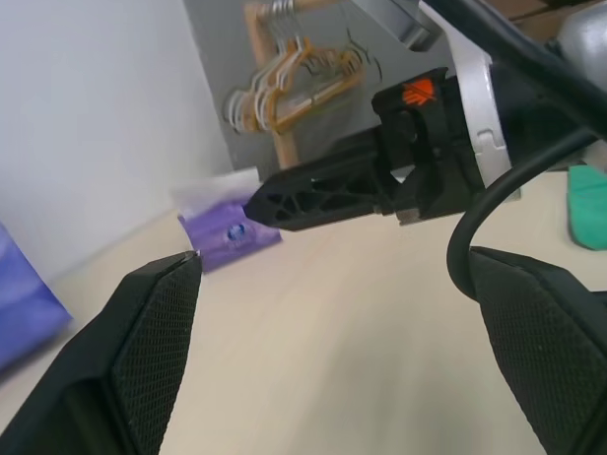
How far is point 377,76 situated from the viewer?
0.749 meters

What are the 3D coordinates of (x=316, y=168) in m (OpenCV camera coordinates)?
(0.006, -0.025, 0.166)

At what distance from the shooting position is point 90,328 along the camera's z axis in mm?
65

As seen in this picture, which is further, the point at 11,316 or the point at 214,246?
the point at 214,246

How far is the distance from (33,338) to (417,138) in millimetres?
430

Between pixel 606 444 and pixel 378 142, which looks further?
pixel 378 142

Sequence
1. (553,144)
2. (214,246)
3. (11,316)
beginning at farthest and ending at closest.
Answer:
1. (214,246)
2. (11,316)
3. (553,144)

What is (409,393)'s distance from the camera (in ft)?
0.815

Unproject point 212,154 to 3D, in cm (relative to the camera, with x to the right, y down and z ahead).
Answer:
(-19.7, -15.9, 84.0)

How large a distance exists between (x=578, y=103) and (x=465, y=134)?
5.2 centimetres

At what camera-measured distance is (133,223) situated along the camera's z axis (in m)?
0.685

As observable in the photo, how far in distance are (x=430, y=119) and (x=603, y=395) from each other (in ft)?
0.353

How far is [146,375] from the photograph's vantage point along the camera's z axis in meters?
0.067

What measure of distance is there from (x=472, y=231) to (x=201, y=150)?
773 mm

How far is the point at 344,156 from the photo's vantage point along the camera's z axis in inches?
6.35

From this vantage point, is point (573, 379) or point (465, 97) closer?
point (573, 379)

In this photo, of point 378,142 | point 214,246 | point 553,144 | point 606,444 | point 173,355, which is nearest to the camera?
point 606,444

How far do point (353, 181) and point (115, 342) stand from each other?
0.388 feet

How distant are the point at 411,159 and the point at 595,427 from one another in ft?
0.355

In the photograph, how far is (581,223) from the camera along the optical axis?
381mm

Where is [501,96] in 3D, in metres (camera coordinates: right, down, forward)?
(0.067, -0.045, 0.130)

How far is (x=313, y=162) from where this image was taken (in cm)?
16.9

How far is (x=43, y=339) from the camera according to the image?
1.322 ft
